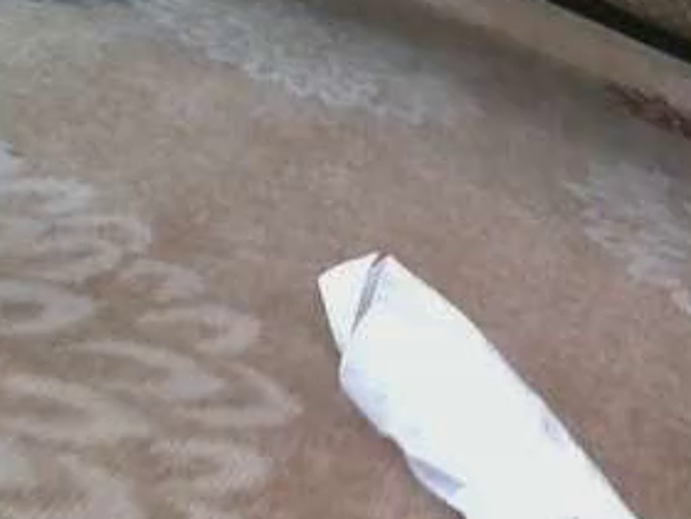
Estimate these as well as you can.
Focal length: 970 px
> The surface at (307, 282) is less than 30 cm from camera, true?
No
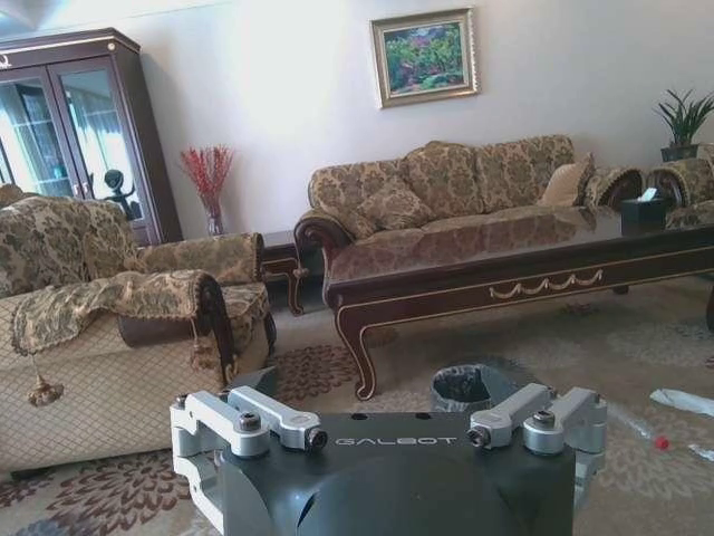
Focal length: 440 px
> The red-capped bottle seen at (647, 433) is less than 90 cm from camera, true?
No
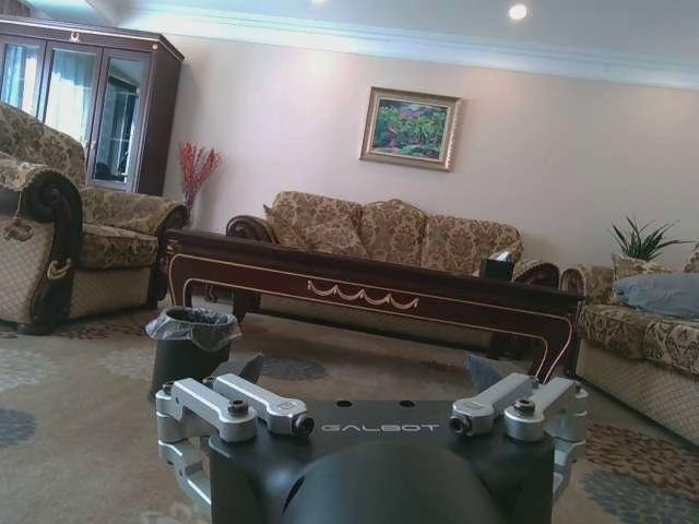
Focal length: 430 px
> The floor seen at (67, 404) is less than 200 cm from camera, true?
Yes
